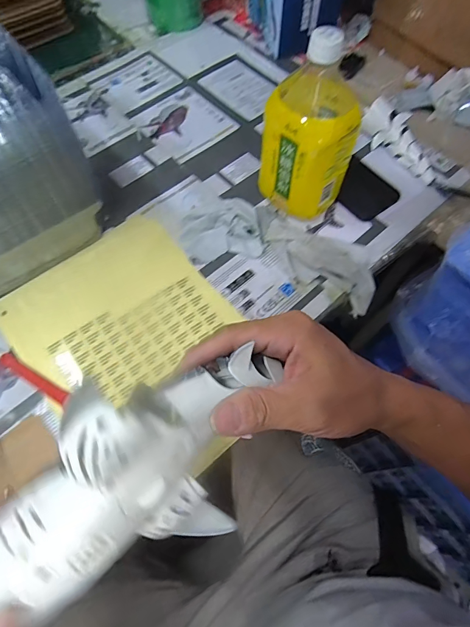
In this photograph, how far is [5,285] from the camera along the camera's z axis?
1.423 ft

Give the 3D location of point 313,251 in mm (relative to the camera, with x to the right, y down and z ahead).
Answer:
(97, -77, 461)

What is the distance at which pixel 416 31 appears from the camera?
0.62 metres

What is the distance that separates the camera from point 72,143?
0.38 metres

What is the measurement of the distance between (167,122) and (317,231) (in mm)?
301

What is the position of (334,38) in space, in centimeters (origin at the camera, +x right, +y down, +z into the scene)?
(9.1, -25.2, 34.2)

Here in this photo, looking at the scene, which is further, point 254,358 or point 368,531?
point 368,531

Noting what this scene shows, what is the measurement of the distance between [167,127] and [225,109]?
98 millimetres

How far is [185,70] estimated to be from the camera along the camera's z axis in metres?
0.64

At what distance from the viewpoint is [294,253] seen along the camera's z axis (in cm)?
46.2

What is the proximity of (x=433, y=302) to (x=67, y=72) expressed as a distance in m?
0.68

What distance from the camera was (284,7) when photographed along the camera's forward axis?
1.942ft

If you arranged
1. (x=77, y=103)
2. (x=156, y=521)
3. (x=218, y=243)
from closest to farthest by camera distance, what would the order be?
(x=156, y=521) < (x=218, y=243) < (x=77, y=103)

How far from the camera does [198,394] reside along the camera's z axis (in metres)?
0.21

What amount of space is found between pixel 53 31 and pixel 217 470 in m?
0.83

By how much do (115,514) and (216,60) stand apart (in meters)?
0.72

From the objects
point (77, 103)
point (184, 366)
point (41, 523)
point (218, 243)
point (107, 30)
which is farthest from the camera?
point (107, 30)

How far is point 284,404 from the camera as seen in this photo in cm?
22.1

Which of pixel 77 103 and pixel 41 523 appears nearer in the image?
pixel 41 523

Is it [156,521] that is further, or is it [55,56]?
[55,56]

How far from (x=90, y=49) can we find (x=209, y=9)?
0.28 meters

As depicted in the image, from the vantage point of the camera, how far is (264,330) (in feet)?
0.79

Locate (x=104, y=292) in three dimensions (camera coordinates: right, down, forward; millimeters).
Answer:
(-157, -25, 449)
